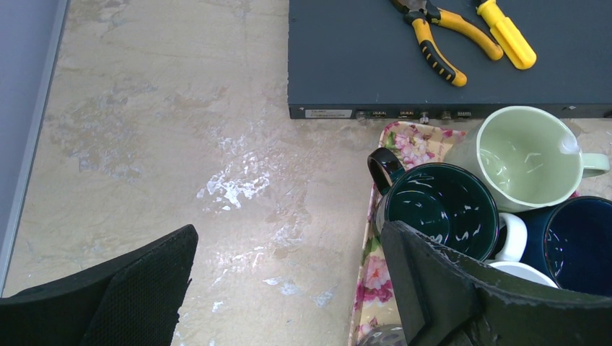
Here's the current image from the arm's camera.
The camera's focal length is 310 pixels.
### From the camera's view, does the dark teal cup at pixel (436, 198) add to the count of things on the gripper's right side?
yes

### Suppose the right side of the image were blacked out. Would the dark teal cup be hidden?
yes

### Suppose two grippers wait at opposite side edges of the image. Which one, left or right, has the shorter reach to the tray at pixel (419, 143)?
right

